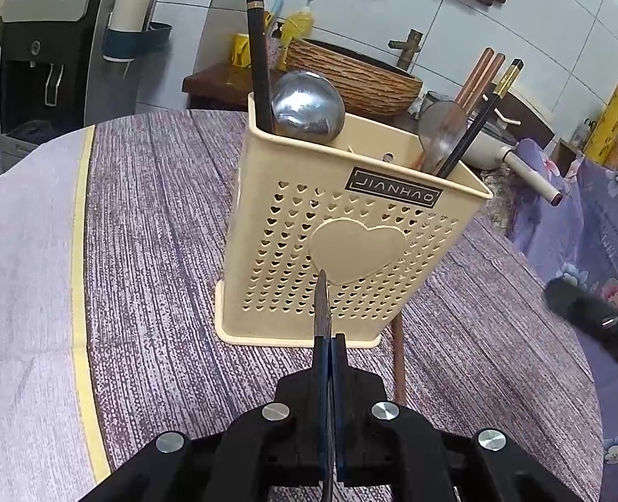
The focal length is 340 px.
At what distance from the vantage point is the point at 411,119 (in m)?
0.977

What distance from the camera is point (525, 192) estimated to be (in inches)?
29.21

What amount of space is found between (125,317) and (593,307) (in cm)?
28.4

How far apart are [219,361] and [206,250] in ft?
0.363

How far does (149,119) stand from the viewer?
467mm

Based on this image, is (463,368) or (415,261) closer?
(415,261)

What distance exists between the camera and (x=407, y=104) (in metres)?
0.826

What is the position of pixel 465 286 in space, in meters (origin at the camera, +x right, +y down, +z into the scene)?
(0.188, 0.042, 0.379)

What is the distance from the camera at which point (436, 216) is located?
0.181 meters

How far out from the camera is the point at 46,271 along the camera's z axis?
0.215m

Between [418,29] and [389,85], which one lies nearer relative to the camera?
[389,85]

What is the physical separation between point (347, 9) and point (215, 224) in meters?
1.031

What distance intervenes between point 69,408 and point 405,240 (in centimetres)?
22.9

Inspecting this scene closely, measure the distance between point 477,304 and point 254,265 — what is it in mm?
291

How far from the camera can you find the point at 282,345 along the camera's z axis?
0.242 m

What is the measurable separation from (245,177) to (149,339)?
13.5cm

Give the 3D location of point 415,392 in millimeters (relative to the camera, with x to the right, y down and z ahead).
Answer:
(83, 112, 244)

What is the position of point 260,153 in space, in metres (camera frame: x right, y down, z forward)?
(-0.021, -0.042, 0.141)

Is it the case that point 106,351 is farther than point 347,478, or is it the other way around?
point 106,351

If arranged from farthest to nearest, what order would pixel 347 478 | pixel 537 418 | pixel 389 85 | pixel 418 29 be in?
1. pixel 418 29
2. pixel 389 85
3. pixel 537 418
4. pixel 347 478

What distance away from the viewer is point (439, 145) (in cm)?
20.8

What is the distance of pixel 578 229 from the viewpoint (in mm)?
829

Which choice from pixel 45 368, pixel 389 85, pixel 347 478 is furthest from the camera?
pixel 389 85
